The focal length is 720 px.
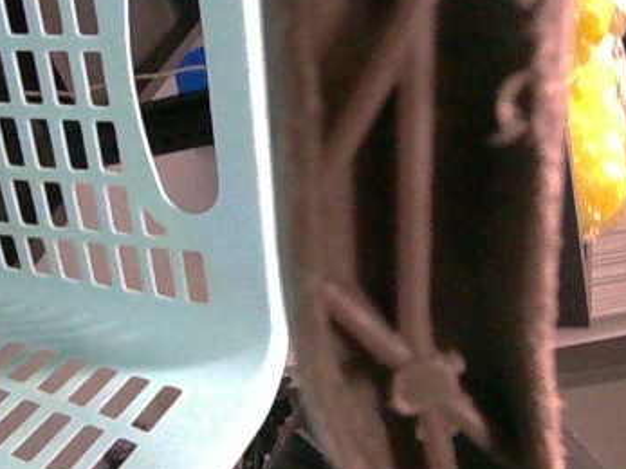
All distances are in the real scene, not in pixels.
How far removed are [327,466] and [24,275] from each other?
0.28 m

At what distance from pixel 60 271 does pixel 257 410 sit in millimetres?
112

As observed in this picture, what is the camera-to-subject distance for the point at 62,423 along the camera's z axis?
274mm

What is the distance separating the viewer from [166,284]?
0.31 m

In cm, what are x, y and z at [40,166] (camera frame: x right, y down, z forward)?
(-11.2, -2.8, 29.7)

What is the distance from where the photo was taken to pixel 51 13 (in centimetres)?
28.3

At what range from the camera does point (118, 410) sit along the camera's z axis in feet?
0.93

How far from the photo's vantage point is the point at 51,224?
30.6 centimetres

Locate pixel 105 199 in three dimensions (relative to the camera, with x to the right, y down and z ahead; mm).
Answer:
(-84, -14, 293)

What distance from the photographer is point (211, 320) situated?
0.29 metres

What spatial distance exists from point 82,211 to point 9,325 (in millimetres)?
63

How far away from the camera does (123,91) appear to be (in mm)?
269

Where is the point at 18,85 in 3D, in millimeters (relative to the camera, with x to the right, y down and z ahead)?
(-116, -59, 283)

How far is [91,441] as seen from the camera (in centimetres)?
26.7

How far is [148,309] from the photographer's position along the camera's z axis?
11.90 inches

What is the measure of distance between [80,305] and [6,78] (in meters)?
0.10
